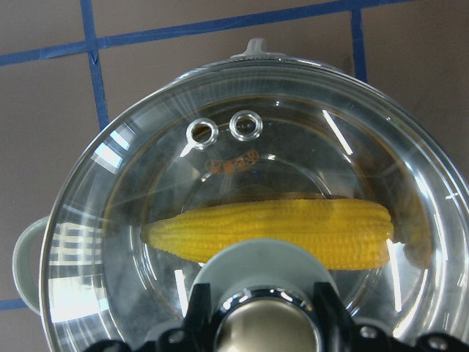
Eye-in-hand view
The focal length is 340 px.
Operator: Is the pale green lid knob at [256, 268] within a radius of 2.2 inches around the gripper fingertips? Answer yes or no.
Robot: yes
